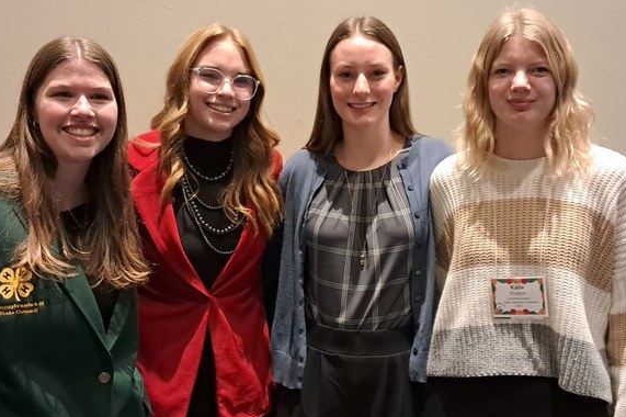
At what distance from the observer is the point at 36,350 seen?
1367 mm

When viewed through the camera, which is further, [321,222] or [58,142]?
[321,222]

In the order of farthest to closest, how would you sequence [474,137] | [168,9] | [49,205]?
[168,9] > [474,137] > [49,205]

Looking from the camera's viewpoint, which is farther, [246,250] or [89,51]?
[246,250]

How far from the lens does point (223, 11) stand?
225cm

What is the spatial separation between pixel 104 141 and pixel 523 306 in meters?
1.01

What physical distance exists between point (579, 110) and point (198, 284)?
1011 mm

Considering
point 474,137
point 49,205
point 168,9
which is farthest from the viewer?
point 168,9

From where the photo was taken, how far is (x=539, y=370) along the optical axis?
1602mm

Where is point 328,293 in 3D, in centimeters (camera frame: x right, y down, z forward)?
(4, 22, 177)

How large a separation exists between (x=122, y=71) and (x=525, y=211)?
1327 millimetres

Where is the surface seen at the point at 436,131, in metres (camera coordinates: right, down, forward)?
(0.41, -0.25, 2.34)

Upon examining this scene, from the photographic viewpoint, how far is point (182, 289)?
1778 mm

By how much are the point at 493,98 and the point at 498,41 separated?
0.43ft

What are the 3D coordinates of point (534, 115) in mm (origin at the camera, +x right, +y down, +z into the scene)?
(509, -212, 1623)

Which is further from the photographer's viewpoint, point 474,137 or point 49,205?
point 474,137

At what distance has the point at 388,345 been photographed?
5.66 feet

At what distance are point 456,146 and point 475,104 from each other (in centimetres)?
12

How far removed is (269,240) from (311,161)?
0.24m

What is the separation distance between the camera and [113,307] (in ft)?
5.00

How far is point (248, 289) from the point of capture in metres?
1.87

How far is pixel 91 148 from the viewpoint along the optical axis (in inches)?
57.8

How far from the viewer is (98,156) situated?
5.19ft
